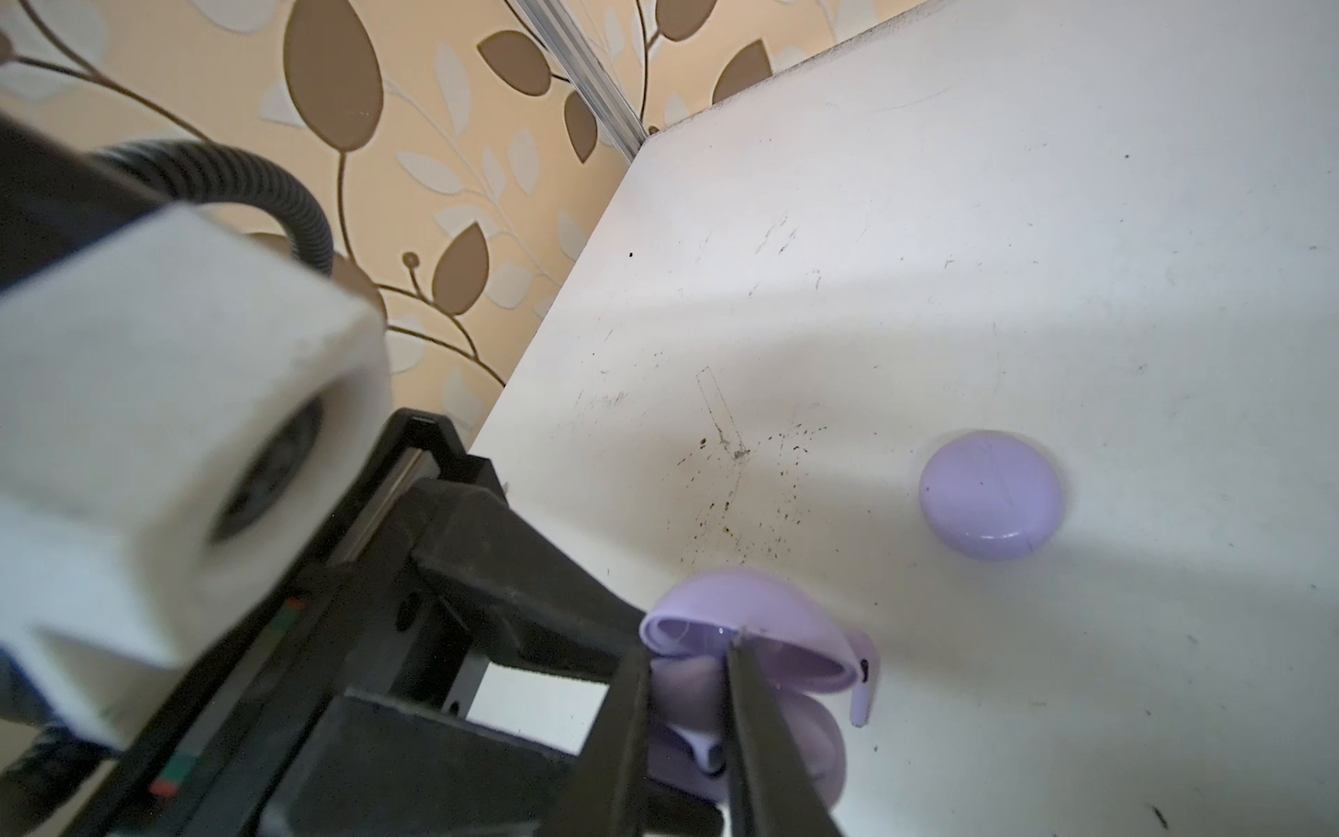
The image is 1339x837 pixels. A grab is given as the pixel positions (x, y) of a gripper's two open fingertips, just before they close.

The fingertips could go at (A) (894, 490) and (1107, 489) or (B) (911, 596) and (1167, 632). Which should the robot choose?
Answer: A

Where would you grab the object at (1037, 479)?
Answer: [[901, 517], [1094, 483]]

